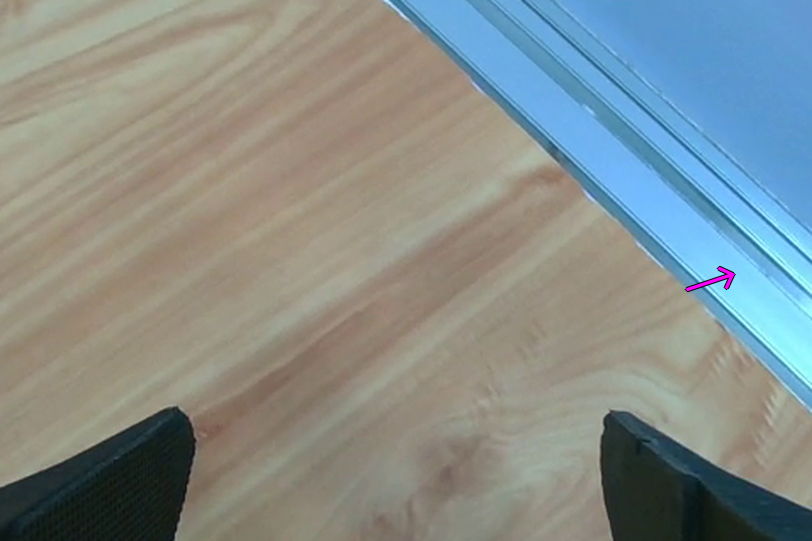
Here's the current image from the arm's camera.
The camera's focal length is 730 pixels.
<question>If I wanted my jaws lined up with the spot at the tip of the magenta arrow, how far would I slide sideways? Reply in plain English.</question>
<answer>Lining my fingers up with the spot at the tip of the magenta arrow takes a sideways move of 12.2 centimetres right.</answer>
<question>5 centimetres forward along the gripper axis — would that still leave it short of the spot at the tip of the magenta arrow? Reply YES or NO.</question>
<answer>YES</answer>
